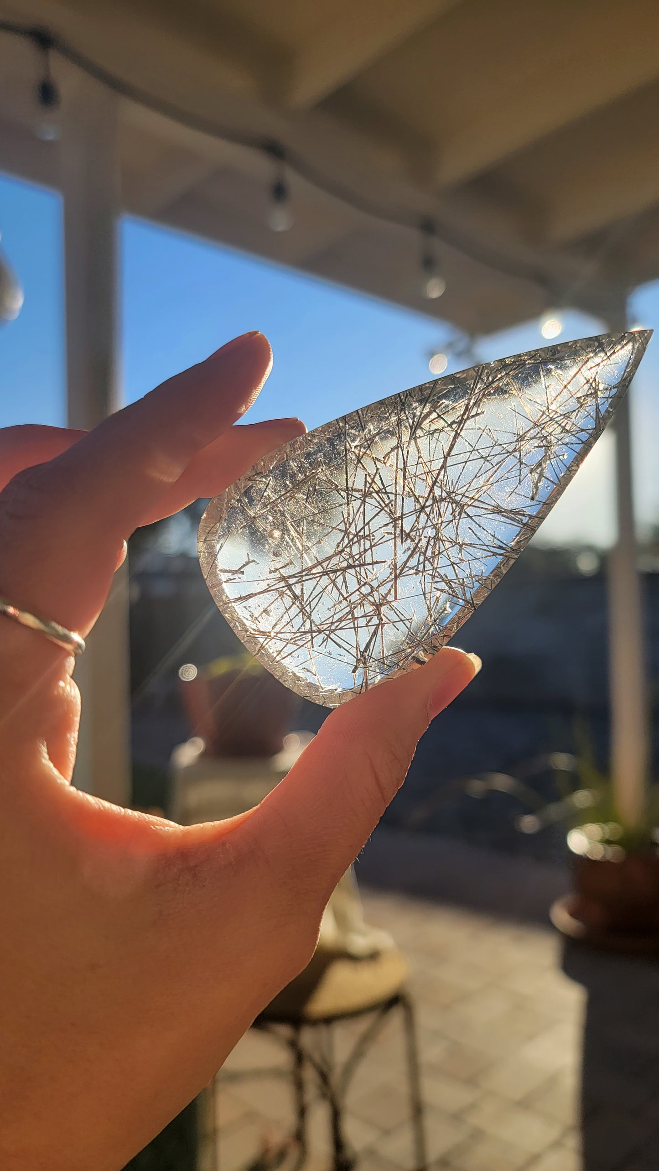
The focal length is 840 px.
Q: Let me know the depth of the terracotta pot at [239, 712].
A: 1.9 m from the camera.
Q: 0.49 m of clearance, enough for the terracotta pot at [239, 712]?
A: yes
